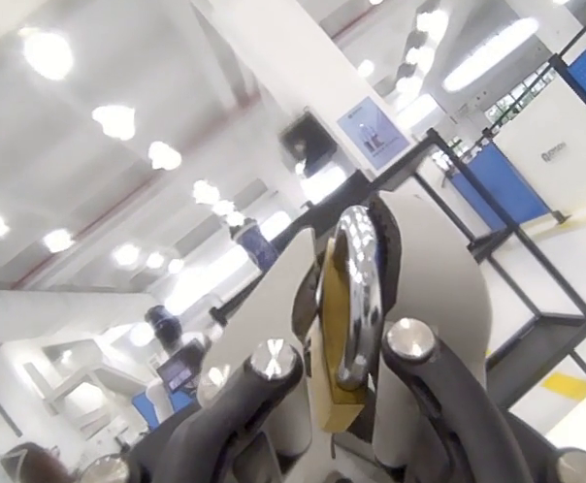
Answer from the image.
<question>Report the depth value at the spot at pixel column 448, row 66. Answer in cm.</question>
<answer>695.6 centimetres</answer>
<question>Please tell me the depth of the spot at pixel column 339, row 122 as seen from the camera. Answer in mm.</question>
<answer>4531 millimetres</answer>
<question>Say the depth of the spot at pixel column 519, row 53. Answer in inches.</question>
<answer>260.6 inches</answer>
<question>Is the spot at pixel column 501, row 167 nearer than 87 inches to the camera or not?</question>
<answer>no</answer>
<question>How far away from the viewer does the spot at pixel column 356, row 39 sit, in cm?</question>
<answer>655.4 centimetres</answer>
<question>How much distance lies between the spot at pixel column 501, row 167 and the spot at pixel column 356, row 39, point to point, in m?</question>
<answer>3.769 metres</answer>
